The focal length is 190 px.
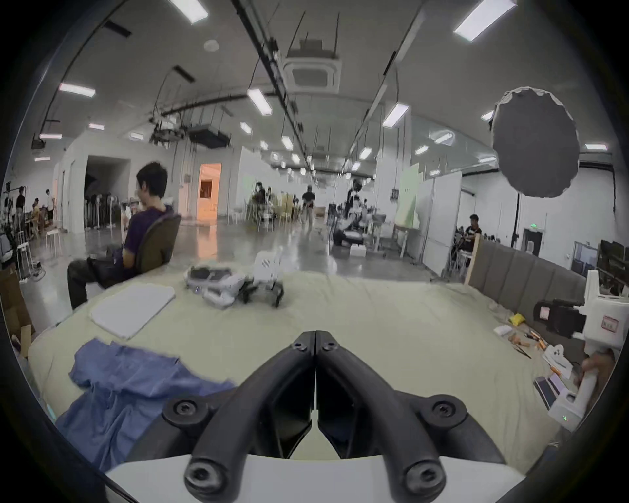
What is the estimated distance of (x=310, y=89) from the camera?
8.659ft

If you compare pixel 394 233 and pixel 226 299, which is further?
pixel 394 233

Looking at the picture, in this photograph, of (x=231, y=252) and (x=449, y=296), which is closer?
(x=449, y=296)

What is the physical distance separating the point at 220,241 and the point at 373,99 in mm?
5708

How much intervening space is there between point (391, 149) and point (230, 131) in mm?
5785

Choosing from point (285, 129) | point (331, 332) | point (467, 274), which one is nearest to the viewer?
point (331, 332)

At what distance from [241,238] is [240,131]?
4.821 meters

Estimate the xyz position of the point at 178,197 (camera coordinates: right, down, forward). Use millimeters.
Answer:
(-5000, -1998, 5410)

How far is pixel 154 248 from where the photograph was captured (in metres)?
0.714

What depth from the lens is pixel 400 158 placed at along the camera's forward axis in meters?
5.112

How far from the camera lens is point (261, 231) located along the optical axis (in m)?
4.924

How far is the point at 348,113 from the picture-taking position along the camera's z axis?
5.092m

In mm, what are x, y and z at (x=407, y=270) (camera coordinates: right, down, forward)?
(1612, 315, 2961)

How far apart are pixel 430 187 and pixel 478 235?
267.3cm

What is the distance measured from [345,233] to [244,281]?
342.9cm

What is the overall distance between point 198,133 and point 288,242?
16.398 feet

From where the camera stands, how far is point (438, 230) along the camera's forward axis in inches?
107.38

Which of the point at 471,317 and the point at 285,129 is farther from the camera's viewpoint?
the point at 285,129

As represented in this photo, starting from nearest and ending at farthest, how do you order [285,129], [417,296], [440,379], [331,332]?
[440,379], [331,332], [417,296], [285,129]

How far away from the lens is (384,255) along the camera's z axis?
377.3 cm

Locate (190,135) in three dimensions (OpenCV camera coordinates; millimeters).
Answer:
(-4235, -3996, 4558)

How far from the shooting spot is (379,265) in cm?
308.3

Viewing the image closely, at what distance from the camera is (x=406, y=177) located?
12.420ft
